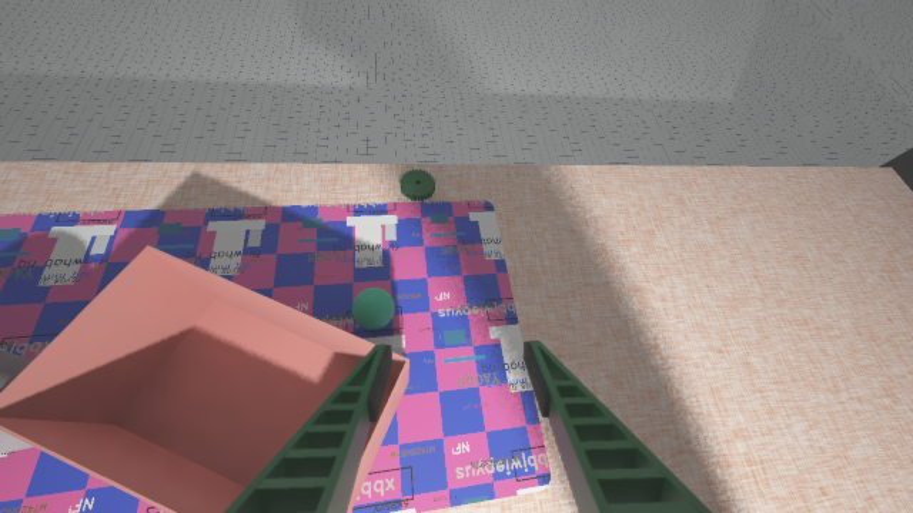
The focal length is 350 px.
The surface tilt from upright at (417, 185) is 89 degrees.
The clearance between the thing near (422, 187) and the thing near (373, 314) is 13.9 cm.
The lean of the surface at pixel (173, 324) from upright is 0 degrees.
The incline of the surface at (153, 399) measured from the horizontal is 0 degrees.
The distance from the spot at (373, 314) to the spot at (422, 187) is 19.0 cm.
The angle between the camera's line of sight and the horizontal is 61 degrees.
